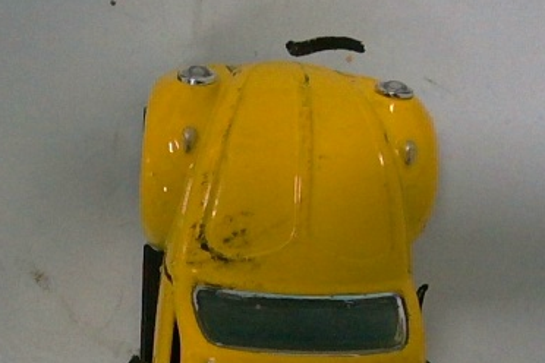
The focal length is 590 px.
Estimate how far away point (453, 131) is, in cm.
12.0
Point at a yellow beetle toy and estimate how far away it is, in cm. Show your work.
Pixel: (292, 318)
Edge pixels: (156, 320), (421, 320)
Span in pixels = 421 - 156 = 265 px
Actual span ≈ 3.7 cm
Depth = focal length * actual span / span in pixels = 590 * 3.7 / 265 = 8.2 cm
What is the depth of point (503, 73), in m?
0.121
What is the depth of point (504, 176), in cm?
12.3
